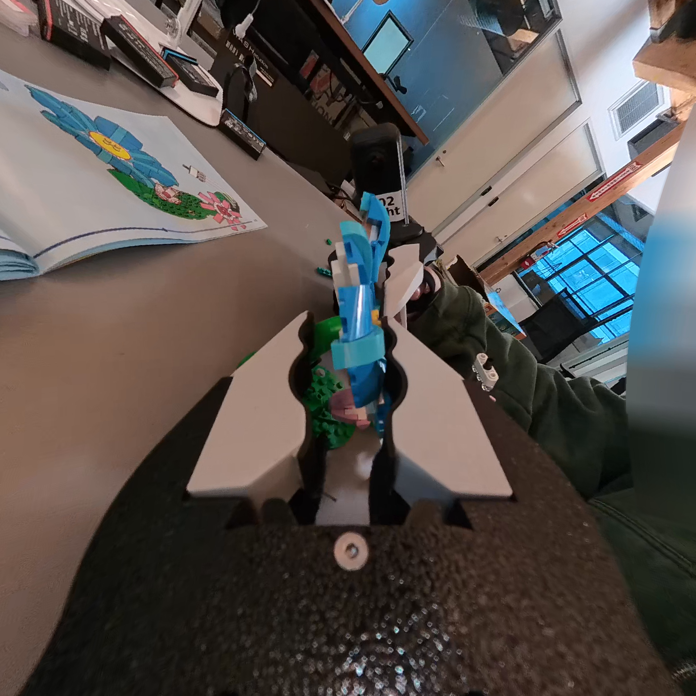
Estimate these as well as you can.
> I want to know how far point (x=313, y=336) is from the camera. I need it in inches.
5.1 inches.
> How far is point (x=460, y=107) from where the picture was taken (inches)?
133.9 inches.
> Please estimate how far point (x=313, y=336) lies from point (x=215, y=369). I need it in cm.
7.4 centimetres.
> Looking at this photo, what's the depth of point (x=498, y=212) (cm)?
458.0 centimetres.
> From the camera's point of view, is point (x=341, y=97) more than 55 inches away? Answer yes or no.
Yes.
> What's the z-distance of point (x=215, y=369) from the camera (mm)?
167 millimetres.
